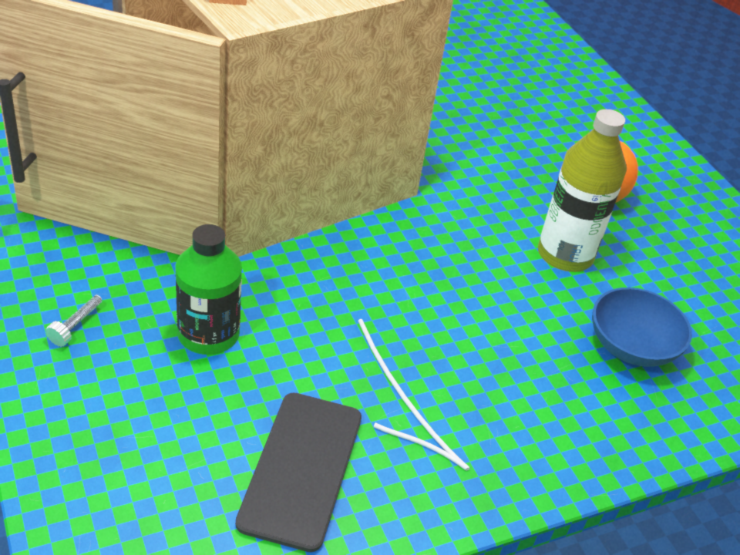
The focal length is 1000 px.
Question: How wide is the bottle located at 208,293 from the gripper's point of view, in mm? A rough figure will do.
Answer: 60

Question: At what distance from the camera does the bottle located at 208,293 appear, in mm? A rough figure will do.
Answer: 926

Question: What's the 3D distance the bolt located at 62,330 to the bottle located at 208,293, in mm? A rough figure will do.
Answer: 153

